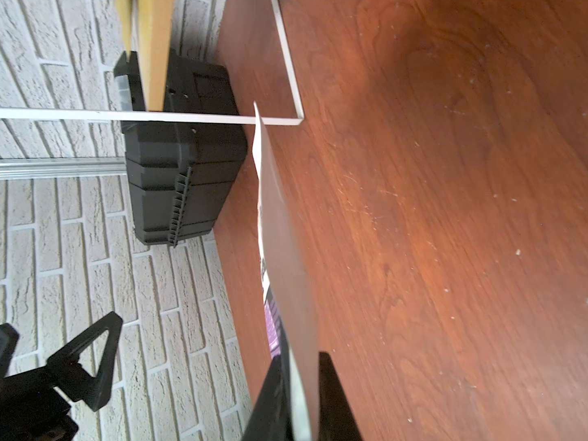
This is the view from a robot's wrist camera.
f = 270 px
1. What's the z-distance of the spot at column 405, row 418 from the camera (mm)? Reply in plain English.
Seen from the camera, the spot at column 405, row 418 lies at a depth of 237 mm.
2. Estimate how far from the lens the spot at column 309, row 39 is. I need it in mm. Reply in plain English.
The camera is separated from the spot at column 309, row 39 by 288 mm.
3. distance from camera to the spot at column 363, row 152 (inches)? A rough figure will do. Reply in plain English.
In this image, the depth of the spot at column 363, row 152 is roughly 10 in.
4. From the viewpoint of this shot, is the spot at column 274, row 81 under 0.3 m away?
Nope
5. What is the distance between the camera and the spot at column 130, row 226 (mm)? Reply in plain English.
In camera coordinates, the spot at column 130, row 226 has a depth of 785 mm.
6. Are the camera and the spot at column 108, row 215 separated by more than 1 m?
Nope
